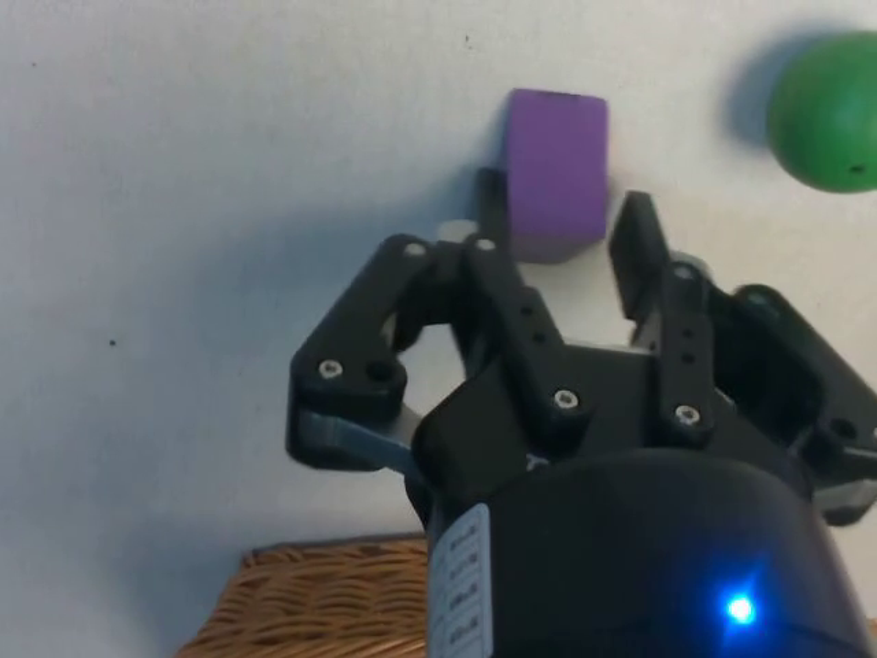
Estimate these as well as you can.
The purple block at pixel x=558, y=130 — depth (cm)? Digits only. 23
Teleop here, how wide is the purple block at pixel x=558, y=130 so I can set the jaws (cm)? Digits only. 3
